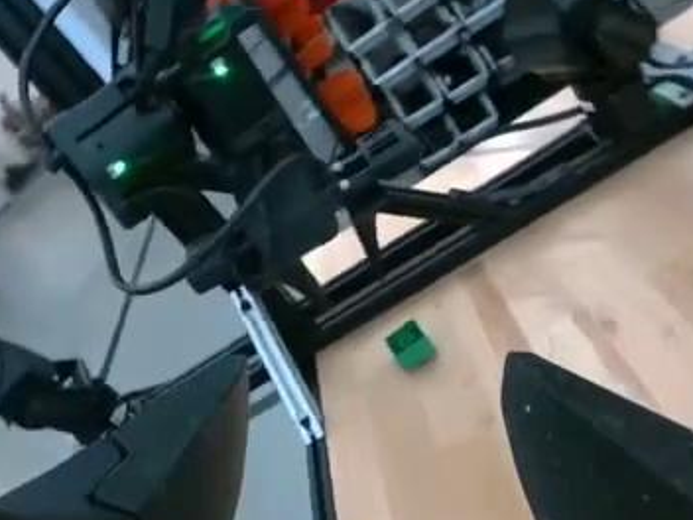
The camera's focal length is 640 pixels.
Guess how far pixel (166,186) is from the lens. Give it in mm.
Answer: 388 millimetres
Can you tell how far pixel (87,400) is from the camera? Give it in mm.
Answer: 652 millimetres
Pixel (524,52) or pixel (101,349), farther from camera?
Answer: pixel (101,349)
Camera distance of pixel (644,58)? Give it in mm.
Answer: 526 millimetres
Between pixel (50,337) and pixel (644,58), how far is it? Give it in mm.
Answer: 3664 millimetres
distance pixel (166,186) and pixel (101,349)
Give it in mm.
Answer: 2902 millimetres
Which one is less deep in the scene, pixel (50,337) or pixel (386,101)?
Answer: pixel (386,101)
